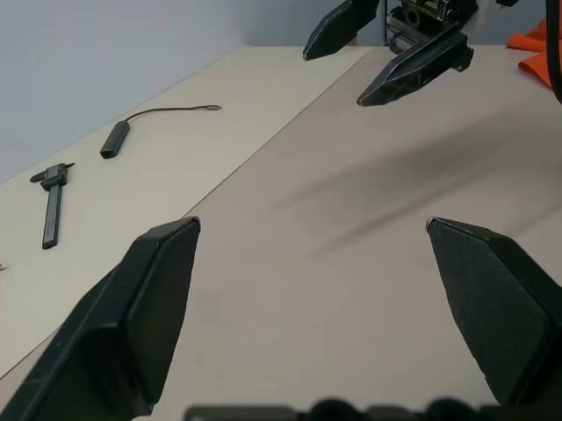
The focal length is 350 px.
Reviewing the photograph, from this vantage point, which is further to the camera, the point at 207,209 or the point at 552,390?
the point at 207,209

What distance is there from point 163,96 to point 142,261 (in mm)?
757

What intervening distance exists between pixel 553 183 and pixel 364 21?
0.766ft

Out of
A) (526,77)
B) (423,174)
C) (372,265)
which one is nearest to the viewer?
(372,265)

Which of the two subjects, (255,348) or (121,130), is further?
(121,130)

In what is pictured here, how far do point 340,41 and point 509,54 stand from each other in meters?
0.474

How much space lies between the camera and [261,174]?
439 mm

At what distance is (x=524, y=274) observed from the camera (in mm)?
68

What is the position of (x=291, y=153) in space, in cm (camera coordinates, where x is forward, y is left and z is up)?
(46.6, -1.6, 7.6)

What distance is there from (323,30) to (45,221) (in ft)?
1.370

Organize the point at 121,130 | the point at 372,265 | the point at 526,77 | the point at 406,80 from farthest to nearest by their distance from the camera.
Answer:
1. the point at 121,130
2. the point at 526,77
3. the point at 372,265
4. the point at 406,80

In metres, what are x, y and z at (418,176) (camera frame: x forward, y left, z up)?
(0.370, -0.150, 0.036)

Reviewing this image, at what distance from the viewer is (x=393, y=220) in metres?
0.325

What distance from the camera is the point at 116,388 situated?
6.4 centimetres

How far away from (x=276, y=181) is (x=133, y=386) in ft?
1.179

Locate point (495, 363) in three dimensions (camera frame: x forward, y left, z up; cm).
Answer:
(7.3, -4.7, -3.3)

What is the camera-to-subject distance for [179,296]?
0.271ft

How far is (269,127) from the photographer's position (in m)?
0.541

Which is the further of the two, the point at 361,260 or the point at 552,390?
the point at 361,260

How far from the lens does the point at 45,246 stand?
402 millimetres

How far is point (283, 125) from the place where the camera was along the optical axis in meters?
0.538

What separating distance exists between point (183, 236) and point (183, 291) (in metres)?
0.014

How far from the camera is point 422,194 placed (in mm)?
346
